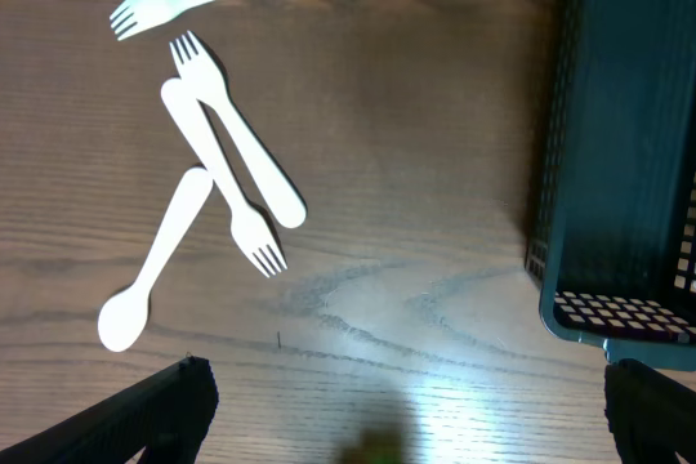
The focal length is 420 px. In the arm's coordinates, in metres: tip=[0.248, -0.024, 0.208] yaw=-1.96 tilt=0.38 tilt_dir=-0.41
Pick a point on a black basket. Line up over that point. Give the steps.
Black basket: at (682, 110)
Going straight down, the gripper lands at: (400, 254)
Error right in the picture ≈ 0.203 m
Error up in the picture ≈ 0.108 m
Picture right, in the arm's axes = (cos(yaw), sin(yaw)) = (cos(-1.96), sin(-1.96)) = (-0.379, -0.925)
Picture up, in the arm's axes = (-sin(yaw), cos(yaw)) = (0.925, -0.379)
Move = error right × picture right + error up × picture up = 0.203 × (-0.379, -0.925) + 0.108 × (0.925, -0.379) = (0.023, -0.229) m
Target = tip + move = (0.248, -0.024) + (0.023, -0.229) = (0.271, -0.253) m
Distance to move = √(0.023² + (-0.229)²) = 0.230 m
Lined up already (within 0.02 m)? 0.230 ≥ 0.02, so no
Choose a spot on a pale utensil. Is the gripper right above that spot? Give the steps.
Pale utensil: at (201, 75)
Going straight down, the gripper lands at: (400, 254)
Error right in the picture ≈ -0.146 m
Error up in the picture ≈ 0.130 m
Picture right, in the arm's axes = (cos(yaw), sin(yaw)) = (cos(-1.96), sin(-1.96)) = (-0.379, -0.925)
Picture up, in the arm's axes = (-sin(yaw), cos(yaw)) = (0.925, -0.379)
Move = error right × picture right + error up × picture up = -0.146 × (-0.379, -0.925) + 0.130 × (0.925, -0.379) = (0.176, 0.086) m
Target = tip + move = (0.248, -0.024) + (0.176, 0.086) = (0.424, 0.062) m
Distance to move = √(0.176² + 0.086²) = 0.196 m
Lined up (within 0.02 m)? 0.196 ≥ 0.02, so no
